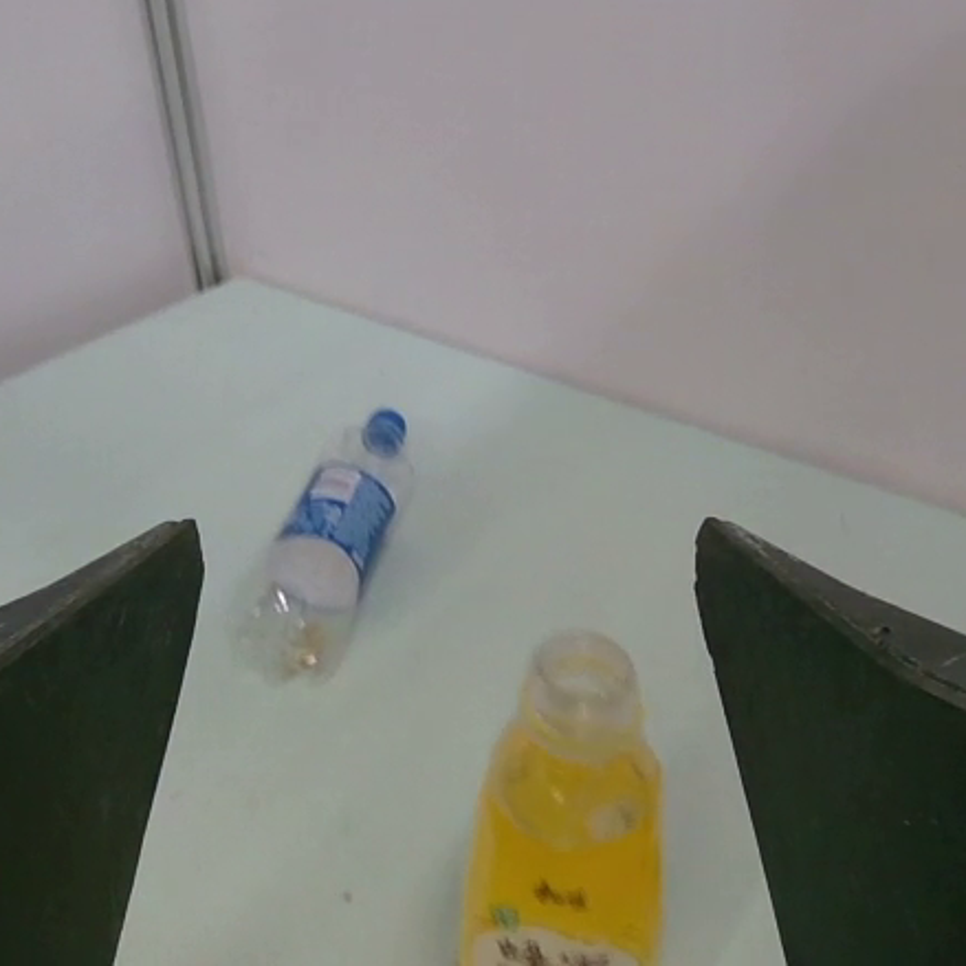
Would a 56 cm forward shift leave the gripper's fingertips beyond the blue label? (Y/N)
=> Y.
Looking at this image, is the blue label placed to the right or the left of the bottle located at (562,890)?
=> Left.
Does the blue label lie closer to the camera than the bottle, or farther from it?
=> Farther.
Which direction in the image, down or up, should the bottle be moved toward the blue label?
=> Up.
